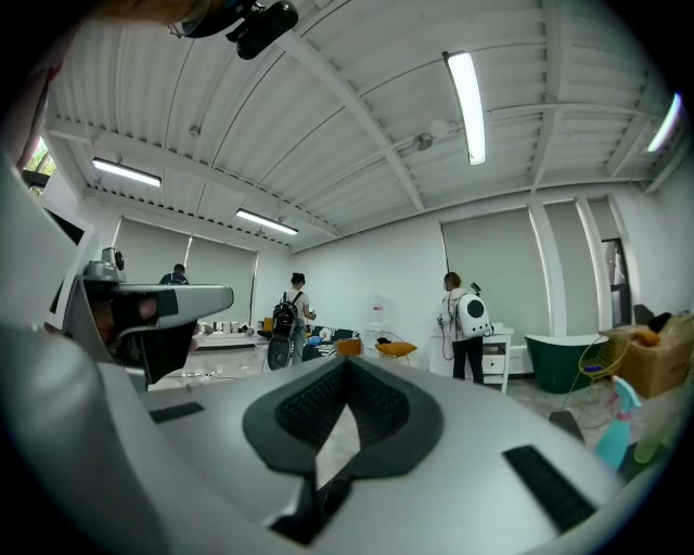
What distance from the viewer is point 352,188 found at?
2281 mm

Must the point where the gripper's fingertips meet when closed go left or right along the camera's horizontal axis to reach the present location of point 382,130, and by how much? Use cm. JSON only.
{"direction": "right", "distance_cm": 35.6}

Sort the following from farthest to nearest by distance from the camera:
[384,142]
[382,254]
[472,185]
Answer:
[382,254] > [472,185] > [384,142]

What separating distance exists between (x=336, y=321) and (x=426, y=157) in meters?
3.21

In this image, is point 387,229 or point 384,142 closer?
point 384,142

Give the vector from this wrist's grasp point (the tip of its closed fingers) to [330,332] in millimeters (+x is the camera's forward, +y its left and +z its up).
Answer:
(3231, 340, -1158)

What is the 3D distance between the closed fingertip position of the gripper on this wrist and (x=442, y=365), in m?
2.24

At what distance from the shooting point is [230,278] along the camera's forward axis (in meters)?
3.46

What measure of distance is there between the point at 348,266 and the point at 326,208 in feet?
4.09

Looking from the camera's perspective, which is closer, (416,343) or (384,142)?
(384,142)

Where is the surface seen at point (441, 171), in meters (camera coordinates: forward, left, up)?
(1.787, -1.274, 1.384)

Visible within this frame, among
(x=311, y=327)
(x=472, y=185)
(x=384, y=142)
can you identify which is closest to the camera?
(x=384, y=142)

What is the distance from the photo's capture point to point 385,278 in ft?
9.46

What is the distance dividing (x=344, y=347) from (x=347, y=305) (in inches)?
35.55

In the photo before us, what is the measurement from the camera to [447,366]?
1.65 meters

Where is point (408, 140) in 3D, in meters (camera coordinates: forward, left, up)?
(1.290, -0.612, 1.339)

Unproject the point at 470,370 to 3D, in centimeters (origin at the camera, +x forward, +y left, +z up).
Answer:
(143.2, -139.8, -107.8)

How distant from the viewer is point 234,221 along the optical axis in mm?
3122

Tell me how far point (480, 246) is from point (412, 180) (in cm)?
144.5

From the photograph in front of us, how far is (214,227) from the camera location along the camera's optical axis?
3.09 m

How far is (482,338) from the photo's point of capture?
1.38 m

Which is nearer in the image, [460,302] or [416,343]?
[460,302]

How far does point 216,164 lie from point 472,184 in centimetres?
361.1

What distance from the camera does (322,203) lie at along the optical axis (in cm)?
266.2

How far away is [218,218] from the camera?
2.91 meters

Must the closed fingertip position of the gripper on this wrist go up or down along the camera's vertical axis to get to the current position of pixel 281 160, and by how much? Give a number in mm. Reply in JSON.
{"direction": "up", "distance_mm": 1471}

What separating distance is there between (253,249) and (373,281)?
313.8 cm
